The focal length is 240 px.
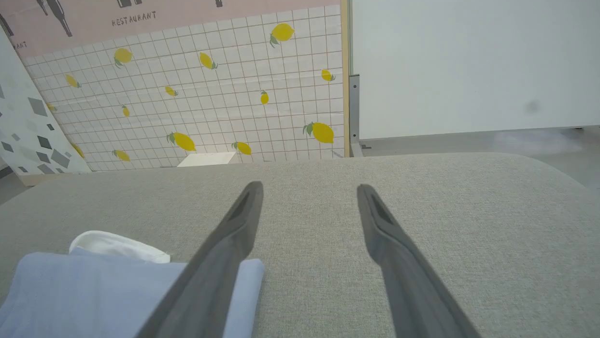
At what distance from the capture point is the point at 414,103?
102.6cm

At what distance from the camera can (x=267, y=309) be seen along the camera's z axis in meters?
0.214

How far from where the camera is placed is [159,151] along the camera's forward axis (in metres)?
1.075

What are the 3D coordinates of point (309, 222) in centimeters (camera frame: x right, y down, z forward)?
(1.3, 6.6, 29.8)

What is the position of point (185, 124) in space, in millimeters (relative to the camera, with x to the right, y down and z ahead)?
(-474, -183, 987)

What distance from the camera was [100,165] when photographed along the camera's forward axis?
3.833ft

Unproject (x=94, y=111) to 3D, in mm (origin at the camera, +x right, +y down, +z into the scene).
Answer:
(-877, -244, 997)

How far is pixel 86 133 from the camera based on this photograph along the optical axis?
3.494ft

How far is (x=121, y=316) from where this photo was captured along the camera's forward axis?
19.2 cm

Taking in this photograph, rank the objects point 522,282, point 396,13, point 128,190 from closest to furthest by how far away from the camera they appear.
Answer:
point 522,282, point 128,190, point 396,13

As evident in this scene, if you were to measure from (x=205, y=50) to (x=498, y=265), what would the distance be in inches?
37.05

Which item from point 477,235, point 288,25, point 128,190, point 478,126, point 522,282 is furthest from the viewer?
point 478,126

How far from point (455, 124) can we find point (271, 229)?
3.583 ft

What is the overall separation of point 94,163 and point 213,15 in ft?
3.146

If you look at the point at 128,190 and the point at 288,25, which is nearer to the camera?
the point at 128,190

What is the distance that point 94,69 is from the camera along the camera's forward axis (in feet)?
2.938

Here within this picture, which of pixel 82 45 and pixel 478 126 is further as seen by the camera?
pixel 478 126

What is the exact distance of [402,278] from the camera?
6.8cm

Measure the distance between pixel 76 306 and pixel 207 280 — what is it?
232 millimetres

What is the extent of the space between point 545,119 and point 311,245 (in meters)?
1.331

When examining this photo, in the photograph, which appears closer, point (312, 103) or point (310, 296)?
point (310, 296)

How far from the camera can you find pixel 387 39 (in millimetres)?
908

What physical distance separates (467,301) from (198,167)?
1.513 ft
